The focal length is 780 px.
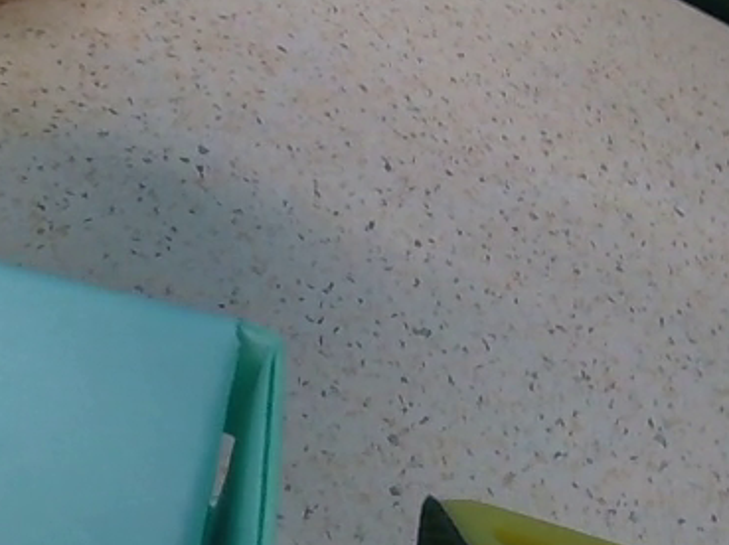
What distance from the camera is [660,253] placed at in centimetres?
36.0

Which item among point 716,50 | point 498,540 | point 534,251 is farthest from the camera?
point 716,50

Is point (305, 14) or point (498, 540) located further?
point (305, 14)

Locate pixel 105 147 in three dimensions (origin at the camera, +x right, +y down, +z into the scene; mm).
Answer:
(-97, -47, 281)

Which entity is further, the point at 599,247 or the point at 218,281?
the point at 599,247

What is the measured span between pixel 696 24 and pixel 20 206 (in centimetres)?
38.6

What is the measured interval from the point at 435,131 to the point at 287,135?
0.230ft

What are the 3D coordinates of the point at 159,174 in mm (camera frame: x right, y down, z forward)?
(-77, -37, 284)

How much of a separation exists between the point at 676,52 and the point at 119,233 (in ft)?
1.074

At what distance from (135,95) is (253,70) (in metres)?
0.054

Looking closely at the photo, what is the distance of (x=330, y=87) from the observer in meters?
0.336

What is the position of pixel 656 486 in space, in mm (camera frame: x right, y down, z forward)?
(107, 79, 301)

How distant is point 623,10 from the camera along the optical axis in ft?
1.448

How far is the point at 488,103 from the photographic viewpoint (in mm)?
367

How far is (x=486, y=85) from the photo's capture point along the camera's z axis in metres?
0.373

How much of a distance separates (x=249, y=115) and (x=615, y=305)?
0.171m

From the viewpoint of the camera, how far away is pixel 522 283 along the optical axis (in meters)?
0.323

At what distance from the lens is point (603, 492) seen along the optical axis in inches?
11.45

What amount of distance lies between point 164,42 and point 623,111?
0.748 feet

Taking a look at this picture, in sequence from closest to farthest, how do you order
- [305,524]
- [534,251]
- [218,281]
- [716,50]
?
[305,524], [218,281], [534,251], [716,50]

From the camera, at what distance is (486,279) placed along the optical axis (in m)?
0.317

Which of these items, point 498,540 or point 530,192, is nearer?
point 498,540

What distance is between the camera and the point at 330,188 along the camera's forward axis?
31.0 cm
